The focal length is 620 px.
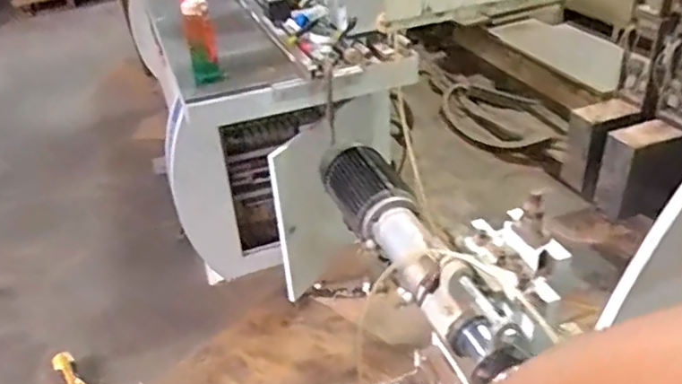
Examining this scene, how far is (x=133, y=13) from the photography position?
80.73 inches

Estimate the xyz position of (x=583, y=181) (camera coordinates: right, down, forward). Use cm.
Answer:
(77.4, -3.2, 202.0)

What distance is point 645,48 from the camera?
1.841 m

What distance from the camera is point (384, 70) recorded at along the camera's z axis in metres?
1.638

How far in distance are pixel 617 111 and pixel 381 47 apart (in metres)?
0.829

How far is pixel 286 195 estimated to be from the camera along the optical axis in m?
1.690

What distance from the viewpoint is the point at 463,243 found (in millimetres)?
925

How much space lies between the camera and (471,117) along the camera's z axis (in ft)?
8.129

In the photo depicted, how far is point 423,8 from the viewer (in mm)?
1334

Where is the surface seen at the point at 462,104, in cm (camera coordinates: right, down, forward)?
(51.0, -36.6, 263.4)

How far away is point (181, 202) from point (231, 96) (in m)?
0.401

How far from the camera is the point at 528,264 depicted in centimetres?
83.8

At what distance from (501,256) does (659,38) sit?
1.244 metres

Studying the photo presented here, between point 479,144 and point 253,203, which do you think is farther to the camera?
point 479,144

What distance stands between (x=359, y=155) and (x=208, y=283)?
1.193m

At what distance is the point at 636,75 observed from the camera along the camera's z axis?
189.2cm

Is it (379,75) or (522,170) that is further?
(522,170)

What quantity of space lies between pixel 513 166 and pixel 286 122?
1.045 meters

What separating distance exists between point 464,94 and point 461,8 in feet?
4.325

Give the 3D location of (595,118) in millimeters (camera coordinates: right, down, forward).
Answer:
(784, -225, 1957)

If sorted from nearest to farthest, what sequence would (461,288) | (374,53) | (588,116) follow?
1. (461,288)
2. (374,53)
3. (588,116)

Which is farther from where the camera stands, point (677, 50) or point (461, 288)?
point (677, 50)

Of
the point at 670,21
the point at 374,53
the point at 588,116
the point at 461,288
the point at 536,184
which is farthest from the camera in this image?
the point at 536,184
